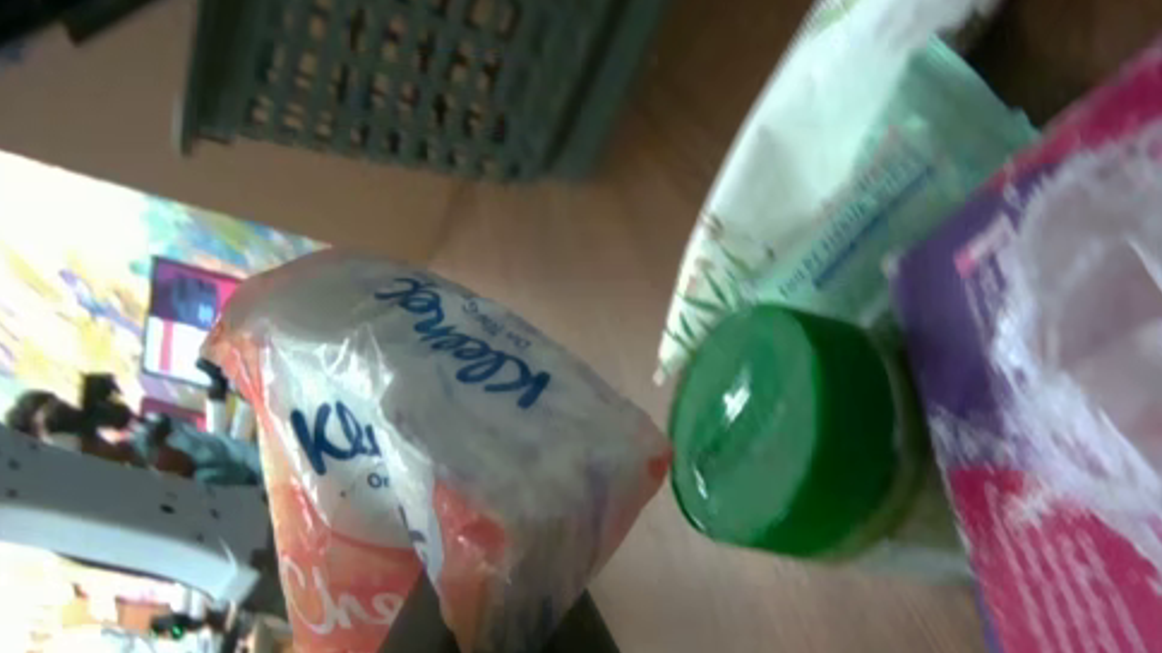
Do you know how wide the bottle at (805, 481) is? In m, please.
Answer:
0.071 m
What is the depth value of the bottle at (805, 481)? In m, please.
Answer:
0.180 m
